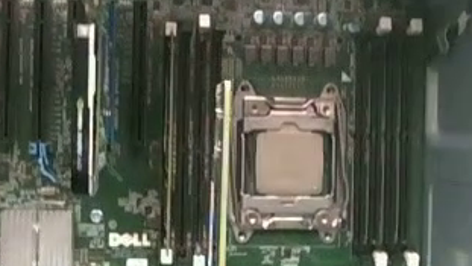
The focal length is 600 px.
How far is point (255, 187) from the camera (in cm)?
38.2
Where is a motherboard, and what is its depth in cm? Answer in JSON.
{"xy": [81, 61], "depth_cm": 31.2}
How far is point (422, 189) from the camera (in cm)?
39.4
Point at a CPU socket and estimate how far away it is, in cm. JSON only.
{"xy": [290, 139], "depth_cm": 38.2}
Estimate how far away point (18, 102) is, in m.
0.380
